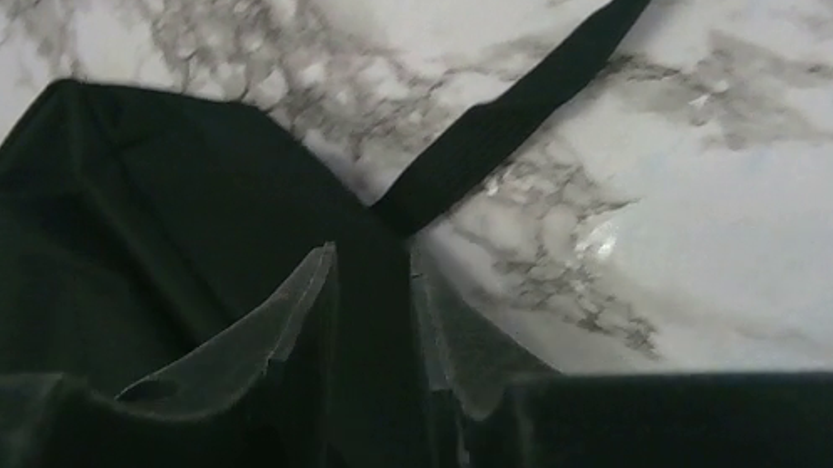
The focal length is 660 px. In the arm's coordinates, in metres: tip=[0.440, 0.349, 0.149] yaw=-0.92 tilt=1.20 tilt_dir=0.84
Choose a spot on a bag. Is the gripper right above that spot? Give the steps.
Bag: at (203, 361)
Going straight down, the gripper lands at: (530, 306)
Error right in the image: about 0.009 m, after correcting for the viewing angle (in raw pixels, the point is left of the landing spot)
Error up in the image: about -0.022 m
Image right, in the arm's axes = (cos(yaw), sin(yaw)) = (cos(-0.92), sin(-0.92)) = (0.606, -0.796)
Image up, in the arm's axes = (-sin(yaw), cos(yaw)) = (0.796, 0.606)
Move = error right * image right + error up * image up = 0.009 * (0.606, -0.796) + (-0.022) * (0.796, 0.606) = (-0.012, -0.020) m
Target = tip + move = (0.440, 0.349) + (-0.012, -0.020) = (0.428, 0.329) m
Distance to move = sqrt((-0.012)^2 + (-0.020)^2) = 0.023 m
Lined up (within 0.02 m)? 0.023 >= 0.02, so no
